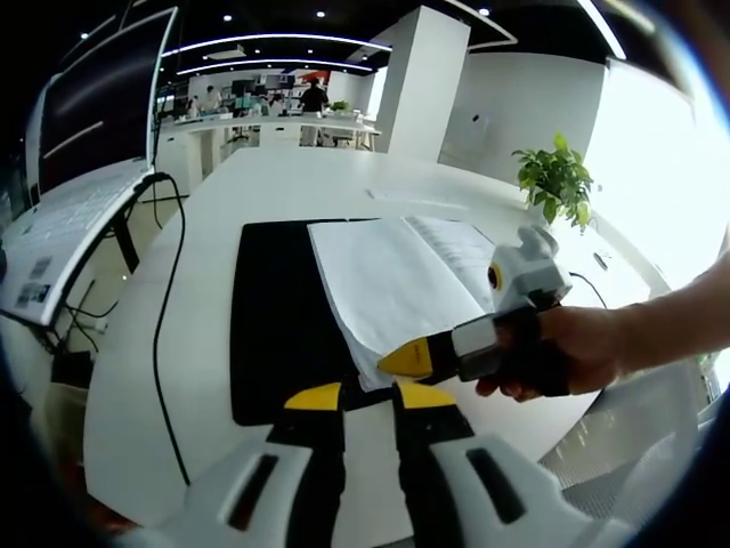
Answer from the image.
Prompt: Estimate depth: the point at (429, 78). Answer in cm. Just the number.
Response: 208.8

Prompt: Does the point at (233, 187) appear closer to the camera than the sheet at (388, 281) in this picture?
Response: No.

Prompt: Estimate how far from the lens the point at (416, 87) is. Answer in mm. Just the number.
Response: 2150

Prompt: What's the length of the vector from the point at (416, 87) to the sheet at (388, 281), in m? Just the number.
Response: 2.917

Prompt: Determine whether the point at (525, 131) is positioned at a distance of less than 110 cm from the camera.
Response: No.

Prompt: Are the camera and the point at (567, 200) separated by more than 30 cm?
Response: Yes.

